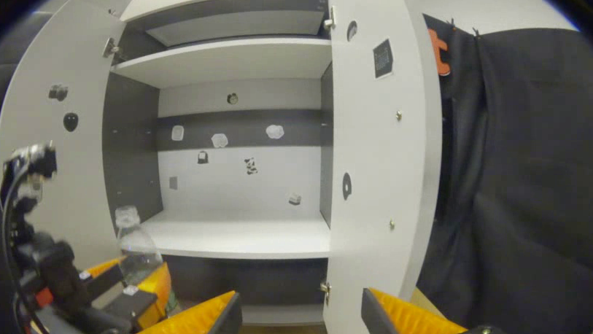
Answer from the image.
is point (249, 263) behind point (434, 169) depth-wise
Return a boolean. true
am i right that point (452, 92) is further from camera than point (427, 49)
Return a boolean. true
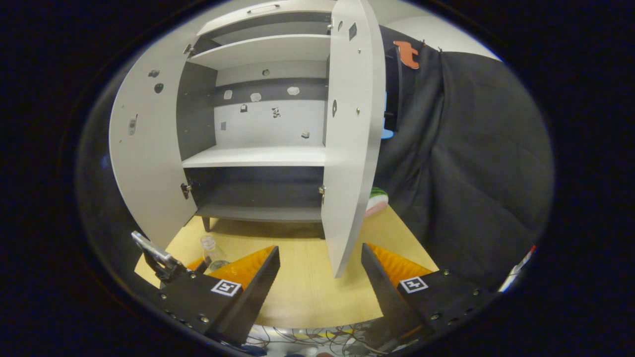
is the table at (307, 292) behind point (419, 159) depth-wise
Return a boolean. false
am i right that point (349, 278) is further from camera than point (237, 146)
Return a boolean. false
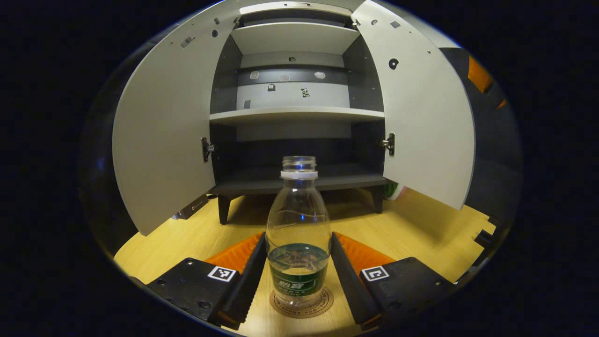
is point (213, 72) behind point (360, 128) depth-wise
Return a boolean. false
am i right that point (242, 266) is further from camera than point (192, 200)
Return a boolean. false
